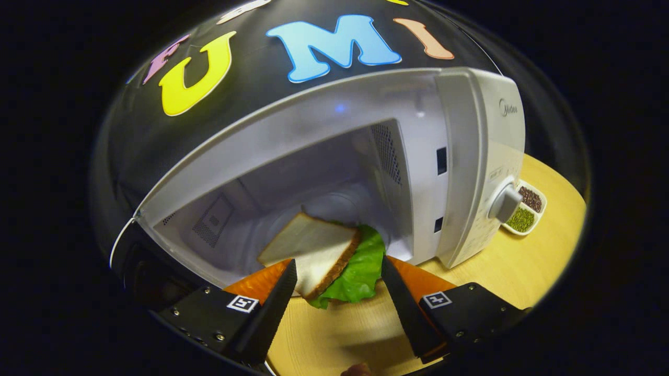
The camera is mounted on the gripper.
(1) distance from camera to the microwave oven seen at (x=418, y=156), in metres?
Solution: 0.096 metres
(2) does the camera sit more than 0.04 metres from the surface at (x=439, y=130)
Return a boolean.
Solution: True
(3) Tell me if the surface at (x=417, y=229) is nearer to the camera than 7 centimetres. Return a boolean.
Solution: False
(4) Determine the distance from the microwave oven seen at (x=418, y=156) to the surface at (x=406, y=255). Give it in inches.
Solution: 5.2 inches
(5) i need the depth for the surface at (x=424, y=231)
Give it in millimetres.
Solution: 138 millimetres
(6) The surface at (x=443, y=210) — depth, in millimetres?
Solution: 125 millimetres
